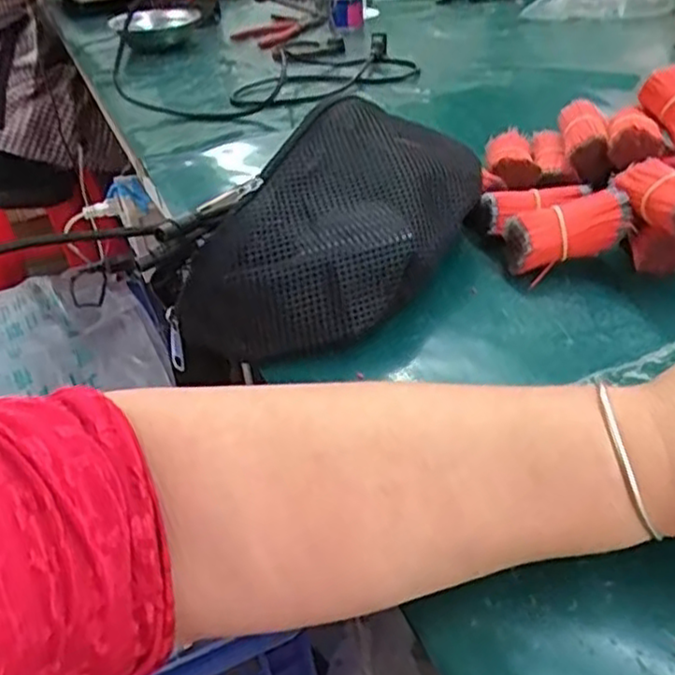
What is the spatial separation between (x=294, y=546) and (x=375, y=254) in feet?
0.668

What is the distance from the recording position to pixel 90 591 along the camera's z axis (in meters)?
0.215

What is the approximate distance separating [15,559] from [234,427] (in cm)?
8.3

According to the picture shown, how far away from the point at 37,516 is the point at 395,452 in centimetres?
12.2

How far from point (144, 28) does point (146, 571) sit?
2.550 ft

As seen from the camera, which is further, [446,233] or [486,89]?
[486,89]

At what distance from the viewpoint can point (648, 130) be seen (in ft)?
1.562

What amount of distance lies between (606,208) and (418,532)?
27.3 centimetres

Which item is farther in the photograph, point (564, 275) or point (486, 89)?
point (486, 89)

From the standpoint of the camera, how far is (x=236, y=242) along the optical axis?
0.384 meters

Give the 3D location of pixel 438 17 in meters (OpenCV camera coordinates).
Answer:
(0.151, -0.478, 1.034)

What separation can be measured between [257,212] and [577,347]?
0.651ft

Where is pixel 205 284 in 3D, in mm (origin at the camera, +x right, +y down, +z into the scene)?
(-75, -30, 395)

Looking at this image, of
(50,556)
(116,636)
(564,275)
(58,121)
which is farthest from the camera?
(58,121)

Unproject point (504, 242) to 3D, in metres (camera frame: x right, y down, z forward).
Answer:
(0.114, -0.065, 0.474)

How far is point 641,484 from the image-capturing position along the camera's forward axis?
0.262 meters

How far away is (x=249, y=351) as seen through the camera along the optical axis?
404 mm

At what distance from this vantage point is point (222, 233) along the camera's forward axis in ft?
1.262

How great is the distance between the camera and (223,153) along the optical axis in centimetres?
61.6

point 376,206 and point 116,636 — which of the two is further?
point 376,206

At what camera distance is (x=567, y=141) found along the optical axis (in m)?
0.511

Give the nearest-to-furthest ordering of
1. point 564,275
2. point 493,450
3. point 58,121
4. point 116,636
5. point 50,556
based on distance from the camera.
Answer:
point 50,556 < point 116,636 < point 493,450 < point 564,275 < point 58,121

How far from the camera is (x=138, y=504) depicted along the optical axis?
0.233m
